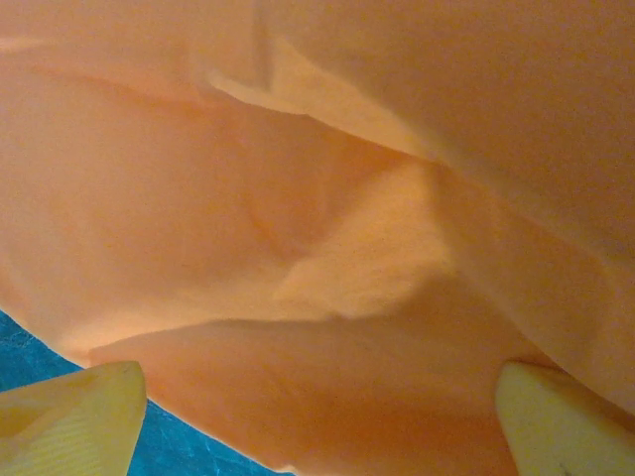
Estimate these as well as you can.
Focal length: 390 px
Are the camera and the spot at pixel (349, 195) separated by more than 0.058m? Yep.
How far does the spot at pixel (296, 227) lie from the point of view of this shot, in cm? Maybe 10.1cm.
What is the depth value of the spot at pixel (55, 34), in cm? Around 11.5cm.
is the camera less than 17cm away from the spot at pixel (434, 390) Yep.
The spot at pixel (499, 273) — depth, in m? 0.084m, roughly.
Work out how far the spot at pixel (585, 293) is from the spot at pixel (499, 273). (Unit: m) I'd say 0.016m.
